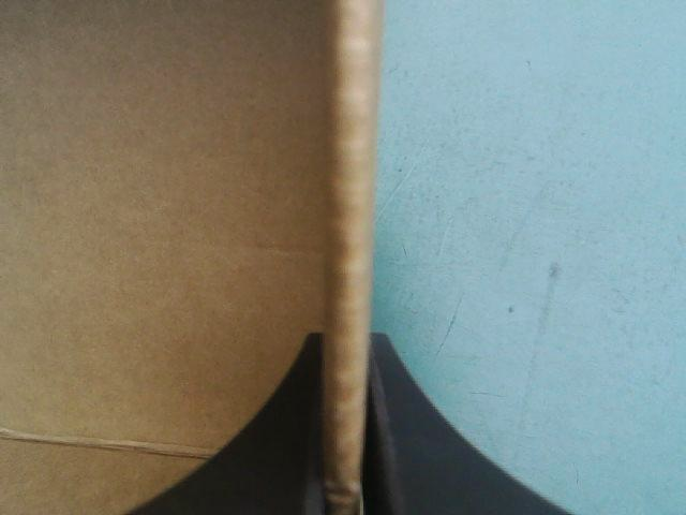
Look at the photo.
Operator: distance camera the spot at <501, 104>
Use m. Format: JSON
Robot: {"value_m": 0.366}
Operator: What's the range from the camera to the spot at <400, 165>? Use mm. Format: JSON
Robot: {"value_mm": 362}
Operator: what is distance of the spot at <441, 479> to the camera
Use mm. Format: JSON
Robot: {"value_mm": 67}
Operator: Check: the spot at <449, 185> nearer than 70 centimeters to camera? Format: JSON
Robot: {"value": true}
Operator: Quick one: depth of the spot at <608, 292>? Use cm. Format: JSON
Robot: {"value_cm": 33.7}
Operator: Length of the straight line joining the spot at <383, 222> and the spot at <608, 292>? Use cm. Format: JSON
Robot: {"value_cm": 14.8}
